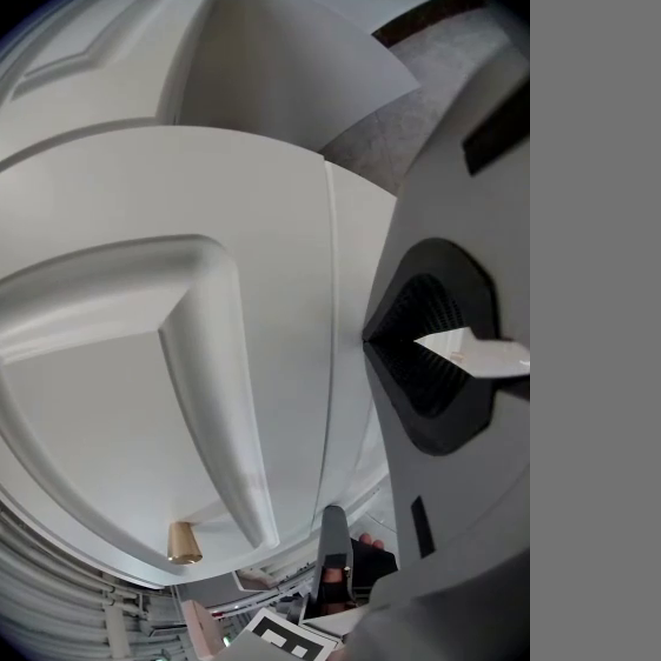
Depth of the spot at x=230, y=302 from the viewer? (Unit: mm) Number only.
64

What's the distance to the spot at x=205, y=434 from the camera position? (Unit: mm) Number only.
72

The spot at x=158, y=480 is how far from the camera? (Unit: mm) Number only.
63

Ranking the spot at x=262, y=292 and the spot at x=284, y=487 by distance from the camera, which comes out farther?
spot at x=284, y=487

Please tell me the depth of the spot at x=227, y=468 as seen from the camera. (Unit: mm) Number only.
81

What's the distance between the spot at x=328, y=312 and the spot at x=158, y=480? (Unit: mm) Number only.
117

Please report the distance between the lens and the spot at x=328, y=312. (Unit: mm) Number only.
82

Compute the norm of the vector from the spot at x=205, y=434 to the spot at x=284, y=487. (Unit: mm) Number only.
80

